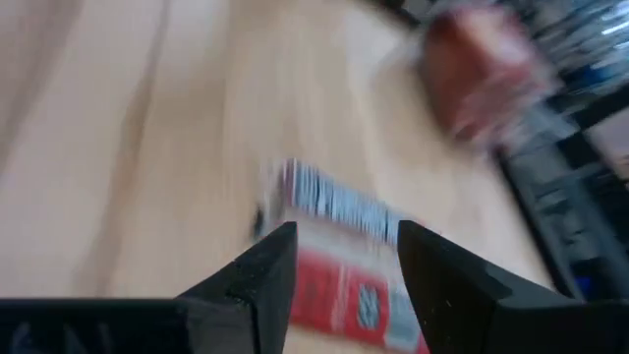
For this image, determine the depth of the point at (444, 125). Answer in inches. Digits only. 16.5
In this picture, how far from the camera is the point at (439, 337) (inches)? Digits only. 3.1
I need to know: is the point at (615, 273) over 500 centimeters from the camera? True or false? False
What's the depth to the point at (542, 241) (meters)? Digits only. 0.432
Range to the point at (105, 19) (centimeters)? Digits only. 20.0
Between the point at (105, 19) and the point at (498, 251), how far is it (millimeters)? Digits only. 424
